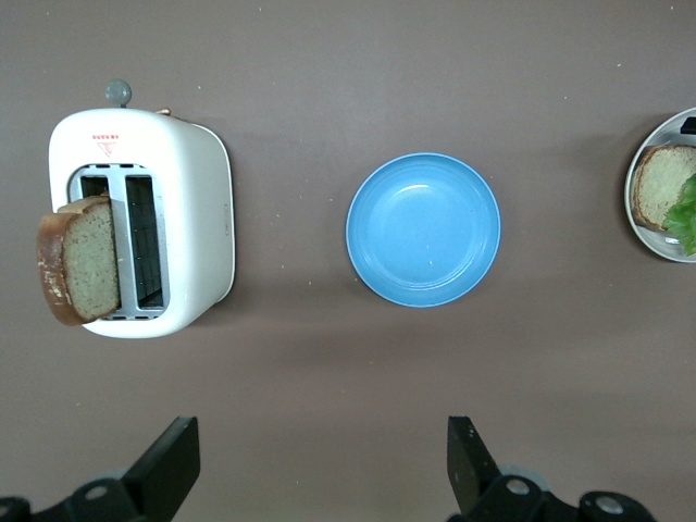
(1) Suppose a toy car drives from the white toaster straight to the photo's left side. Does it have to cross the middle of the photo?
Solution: no
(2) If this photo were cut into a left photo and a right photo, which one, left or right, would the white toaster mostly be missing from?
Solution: right
